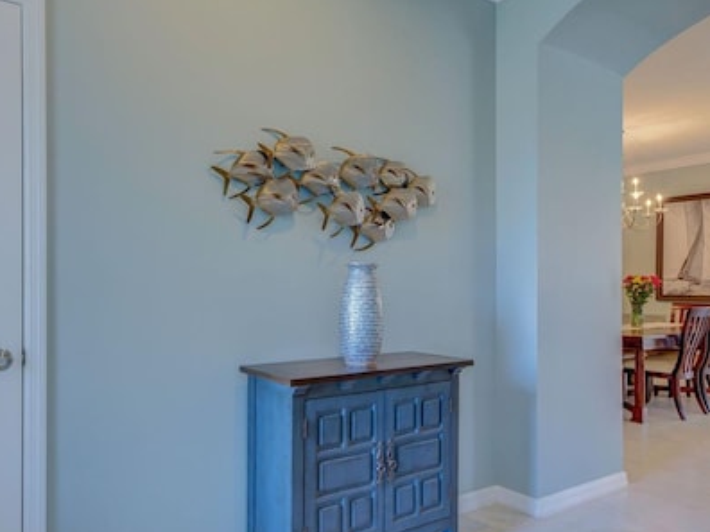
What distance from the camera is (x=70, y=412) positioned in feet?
5.71

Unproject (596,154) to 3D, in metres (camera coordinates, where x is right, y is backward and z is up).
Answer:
(1.30, -3.35, 0.61)

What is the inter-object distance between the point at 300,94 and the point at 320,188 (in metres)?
0.41

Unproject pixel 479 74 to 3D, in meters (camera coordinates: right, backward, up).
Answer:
(0.64, -3.15, 1.01)

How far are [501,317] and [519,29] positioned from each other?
4.96 ft

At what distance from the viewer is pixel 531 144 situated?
306 cm

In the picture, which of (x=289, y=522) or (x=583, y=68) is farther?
(x=583, y=68)

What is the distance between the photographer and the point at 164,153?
6.45ft

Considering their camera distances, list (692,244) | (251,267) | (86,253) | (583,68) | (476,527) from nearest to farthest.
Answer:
(86,253) < (251,267) < (476,527) < (583,68) < (692,244)

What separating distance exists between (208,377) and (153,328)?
11.5 inches

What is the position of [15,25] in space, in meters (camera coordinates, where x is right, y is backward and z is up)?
(-1.05, -1.65, 0.75)

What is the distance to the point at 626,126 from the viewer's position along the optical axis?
19.8 ft

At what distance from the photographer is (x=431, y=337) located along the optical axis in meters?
2.87

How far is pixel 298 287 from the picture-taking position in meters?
2.35

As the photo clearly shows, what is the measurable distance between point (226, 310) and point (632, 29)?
2583 mm

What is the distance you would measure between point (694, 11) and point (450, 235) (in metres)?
1.59

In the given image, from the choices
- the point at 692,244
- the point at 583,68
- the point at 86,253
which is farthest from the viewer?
the point at 692,244

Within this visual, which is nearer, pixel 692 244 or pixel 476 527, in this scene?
pixel 476 527

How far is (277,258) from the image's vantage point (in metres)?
2.29

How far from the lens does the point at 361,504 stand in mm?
2107

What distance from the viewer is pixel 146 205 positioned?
1.92 m

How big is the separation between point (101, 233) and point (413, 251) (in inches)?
58.7

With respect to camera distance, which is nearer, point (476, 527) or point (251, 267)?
point (251, 267)
